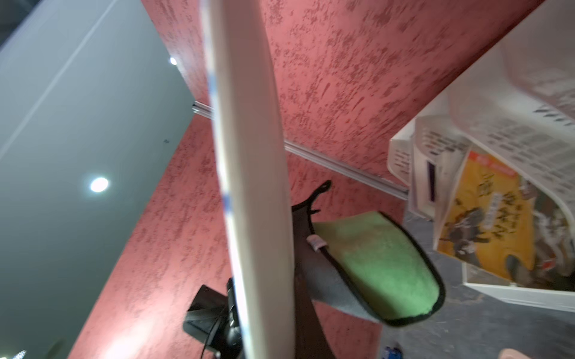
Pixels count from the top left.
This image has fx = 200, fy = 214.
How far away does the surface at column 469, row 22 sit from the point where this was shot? 28.3 cm
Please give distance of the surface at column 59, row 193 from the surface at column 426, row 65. 231.1 cm
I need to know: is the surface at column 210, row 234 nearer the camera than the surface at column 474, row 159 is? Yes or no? no
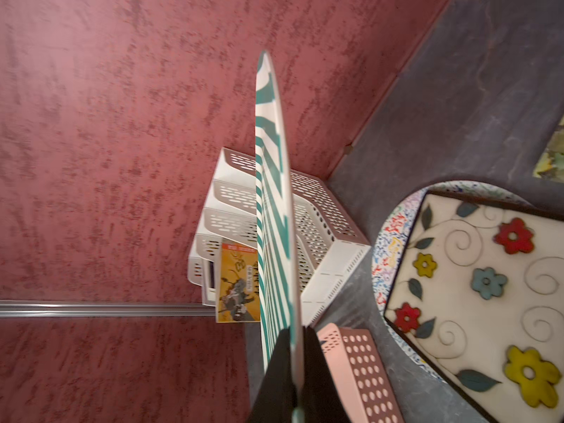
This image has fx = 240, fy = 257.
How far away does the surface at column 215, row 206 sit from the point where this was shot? 61.2 cm
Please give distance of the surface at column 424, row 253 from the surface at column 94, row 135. 61.2 cm
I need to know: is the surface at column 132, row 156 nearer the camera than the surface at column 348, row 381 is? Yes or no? no
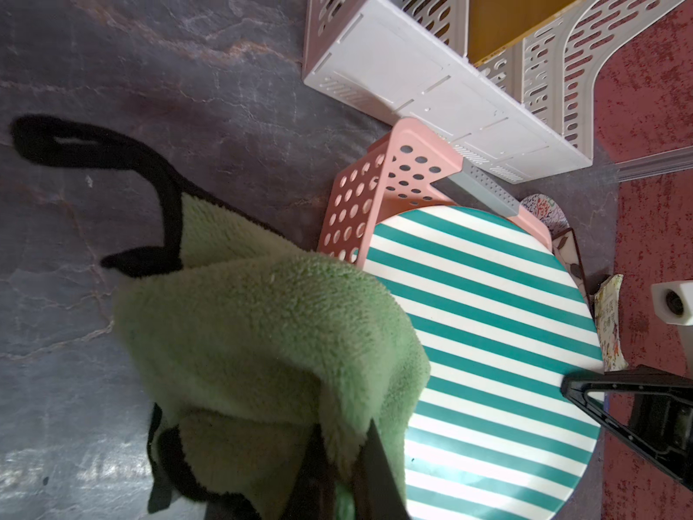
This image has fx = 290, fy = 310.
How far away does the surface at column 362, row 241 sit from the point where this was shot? 17.3 cm
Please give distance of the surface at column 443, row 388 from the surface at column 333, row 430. 18.9 cm
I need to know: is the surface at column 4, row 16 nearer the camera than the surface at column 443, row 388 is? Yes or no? yes
